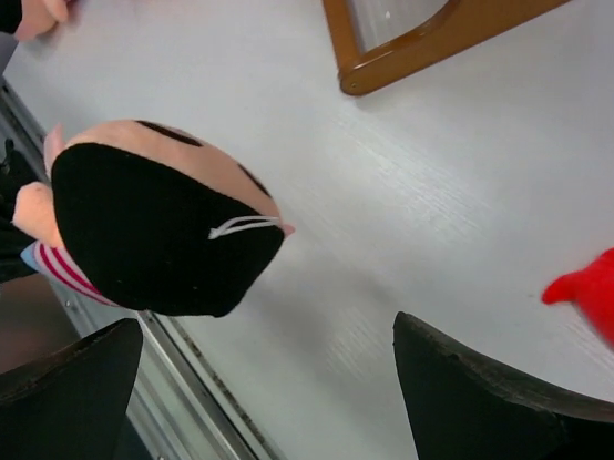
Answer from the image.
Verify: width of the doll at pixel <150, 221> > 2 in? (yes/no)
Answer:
yes
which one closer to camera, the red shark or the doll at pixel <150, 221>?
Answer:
the doll
